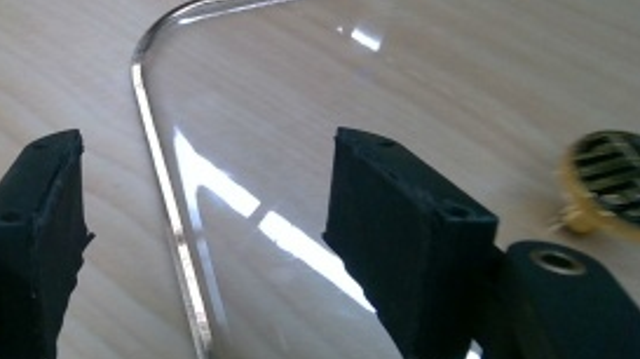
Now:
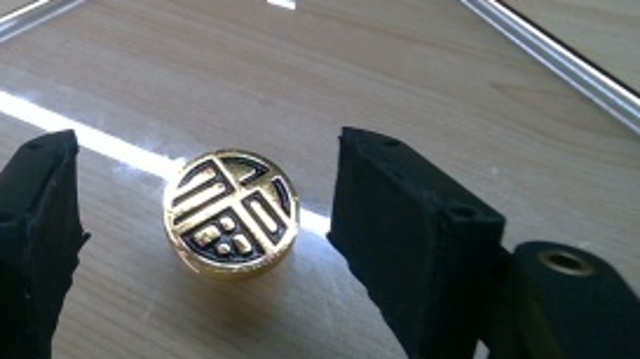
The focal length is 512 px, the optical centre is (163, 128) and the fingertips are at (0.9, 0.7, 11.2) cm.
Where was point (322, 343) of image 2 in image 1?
out of view
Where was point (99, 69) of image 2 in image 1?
[428, 40]
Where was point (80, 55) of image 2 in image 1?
[408, 23]
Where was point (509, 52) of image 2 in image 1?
out of view
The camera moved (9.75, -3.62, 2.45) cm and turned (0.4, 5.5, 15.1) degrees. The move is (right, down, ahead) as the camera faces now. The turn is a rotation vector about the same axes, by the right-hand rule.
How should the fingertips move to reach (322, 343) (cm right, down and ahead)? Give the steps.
Match in image 1: out of view, so can't triangulate
Estimated depth ≈ 13.2 cm
Right of the camera = (x − centre x) × depth / focal length = (322 − 163) × 13.2 / 512 = 4.1 cm
Down from the camera = (y − centre y) × depth / focal length = (343 − 128) × 13.2 / 512 = 5.5 cm
From the fingertips = (right, down, depth) − fingertips = (4.1, 5.5, 13.2) − (0.9, 0.7, 11.2) = (3.2, 4.8, 2.0) cm
Is that point where the fingertips would close? no
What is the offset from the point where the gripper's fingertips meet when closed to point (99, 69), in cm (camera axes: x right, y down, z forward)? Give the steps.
Match in image 1: (428, 40)
Lens distortion: small
With the camera's turn undone = (428, 40) rotated by (-0.4, -5.5, -15.1) degrees = (339, -10)
Shift in x = 339 − 99 = 240 px
Pixels from centre = 339 − 163 = 176 px
Depth = (focal length × move right − pixels from centre × move ahead) / shift = (512 × 9.75 − 176 × 2.45) / 240 = (4992 − 431.2) / 240 = 4560.8 / 240 = 19.0 cm
Right of the camera = (x − centre x) × depth / focal length = (99 − 163) × 19.0 / 512 = -2.4 cm
Down from the camera = (y − centre y) × depth / focal length = (69 − 128) × 19.0 / 512 = -2.2 cm
From the fingertips = (right, down, depth) − fingertips = (-2.4, -2.2, 19.0) − (0.9, 0.7, 11.2) = (-3.3, -2.9, 7.8) cm
Is that point where the fingertips would close? no
